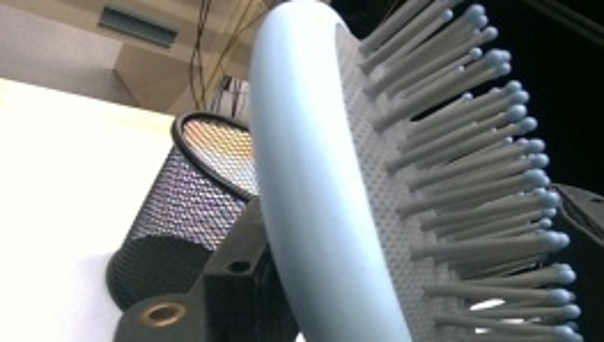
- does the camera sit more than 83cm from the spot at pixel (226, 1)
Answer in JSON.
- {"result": true}
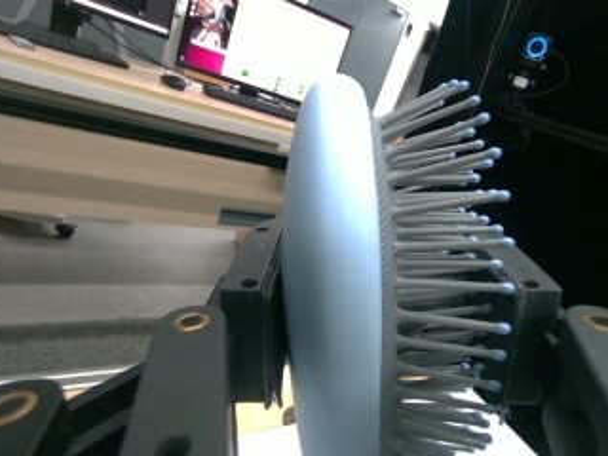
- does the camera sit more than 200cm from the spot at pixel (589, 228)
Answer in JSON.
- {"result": false}
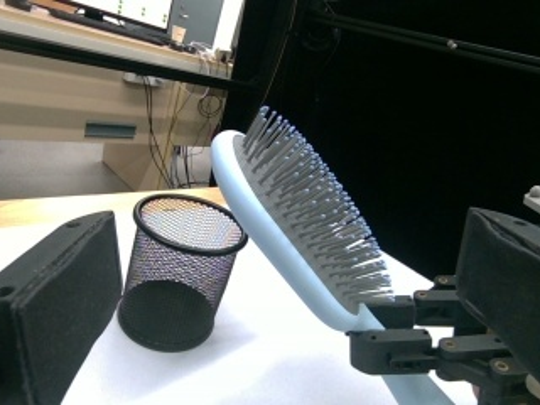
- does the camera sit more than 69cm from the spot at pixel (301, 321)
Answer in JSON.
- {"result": false}
